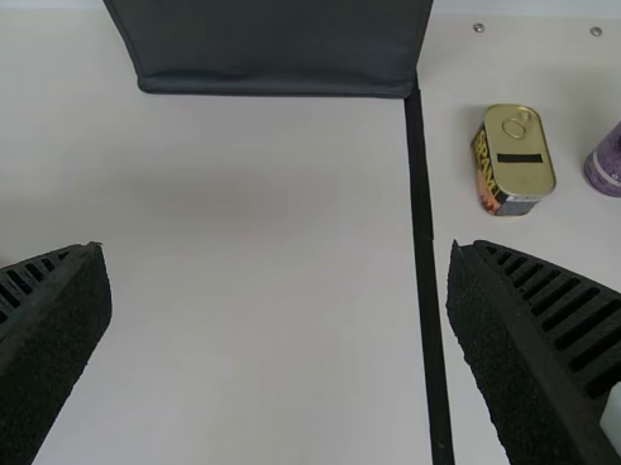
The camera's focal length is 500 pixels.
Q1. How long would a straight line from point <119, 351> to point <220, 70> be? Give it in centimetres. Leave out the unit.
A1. 29.3

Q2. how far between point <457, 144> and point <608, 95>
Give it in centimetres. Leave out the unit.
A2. 19.1

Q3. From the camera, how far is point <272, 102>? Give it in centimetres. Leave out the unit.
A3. 53.2

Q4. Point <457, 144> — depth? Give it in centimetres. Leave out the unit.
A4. 51.3

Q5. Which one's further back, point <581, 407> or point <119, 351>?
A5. point <119, 351>

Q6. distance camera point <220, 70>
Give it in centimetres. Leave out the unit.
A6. 51.4

